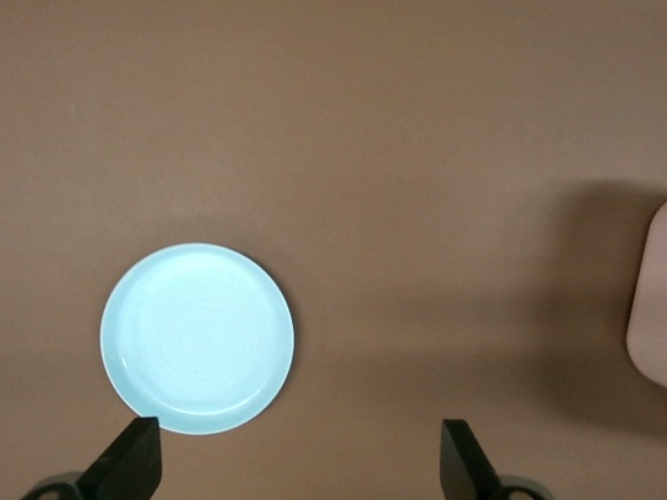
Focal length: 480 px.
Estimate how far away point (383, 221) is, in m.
0.478
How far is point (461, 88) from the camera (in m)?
0.475
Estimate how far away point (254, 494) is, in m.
0.484
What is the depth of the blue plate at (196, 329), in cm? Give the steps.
Actual size ≈ 18.6 cm
Edges: (101, 338), (293, 338)
Apparent size = 293 - 101 = 192 px
Distance from the camera = focal length × actual size / apparent size = 480 × 18.6 / 192 = 46.5 cm
